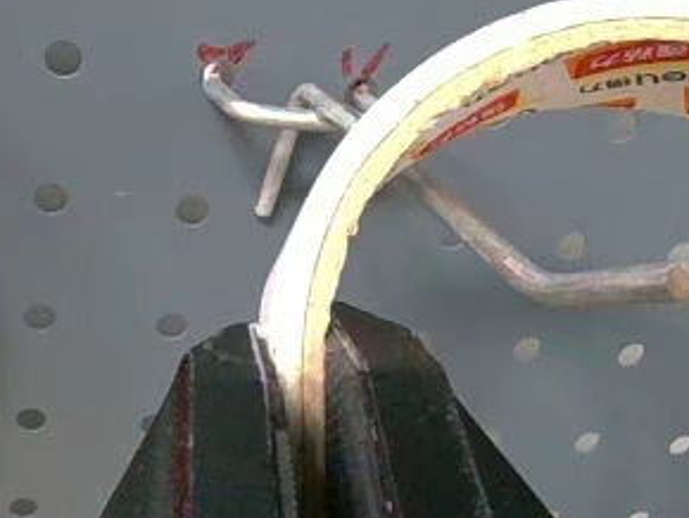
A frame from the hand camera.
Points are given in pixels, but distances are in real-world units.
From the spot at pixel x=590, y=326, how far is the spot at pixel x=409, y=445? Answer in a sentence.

The real-world distance between the spot at pixel x=590, y=326 and the spot at pixel x=409, y=445 is approximately 0.127 meters.

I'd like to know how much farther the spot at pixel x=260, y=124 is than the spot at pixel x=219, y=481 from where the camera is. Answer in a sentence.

Relative to the spot at pixel x=219, y=481, the spot at pixel x=260, y=124 is further back by 0.081 meters.

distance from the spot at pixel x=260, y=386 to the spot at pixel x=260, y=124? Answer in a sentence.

The segment joining the spot at pixel x=260, y=386 and the spot at pixel x=260, y=124 has a length of 0.078 meters.

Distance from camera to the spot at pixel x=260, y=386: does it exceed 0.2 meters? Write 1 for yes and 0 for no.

0

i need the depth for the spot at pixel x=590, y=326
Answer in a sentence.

In camera coordinates, the spot at pixel x=590, y=326 has a depth of 0.192 meters.

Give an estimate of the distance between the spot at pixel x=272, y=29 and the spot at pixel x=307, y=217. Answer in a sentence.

Measured point to point, the spot at pixel x=272, y=29 and the spot at pixel x=307, y=217 are 0.065 meters apart.

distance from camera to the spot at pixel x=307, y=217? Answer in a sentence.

Relative to the camera, the spot at pixel x=307, y=217 sits at a depth of 0.089 meters.

